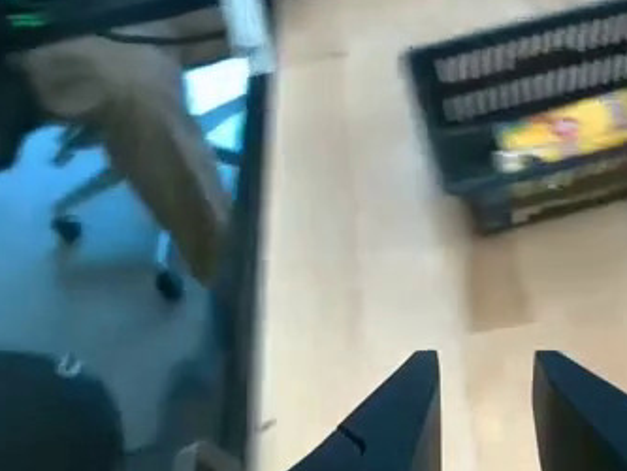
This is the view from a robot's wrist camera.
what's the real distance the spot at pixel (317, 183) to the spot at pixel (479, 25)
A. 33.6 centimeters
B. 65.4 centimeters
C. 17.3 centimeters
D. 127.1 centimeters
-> C
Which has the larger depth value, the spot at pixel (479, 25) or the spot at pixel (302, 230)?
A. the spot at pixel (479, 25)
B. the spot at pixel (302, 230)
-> A
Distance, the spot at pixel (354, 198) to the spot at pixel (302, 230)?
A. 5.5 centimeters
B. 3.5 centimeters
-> B
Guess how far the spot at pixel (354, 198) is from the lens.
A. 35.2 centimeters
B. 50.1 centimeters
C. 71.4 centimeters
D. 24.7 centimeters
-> A
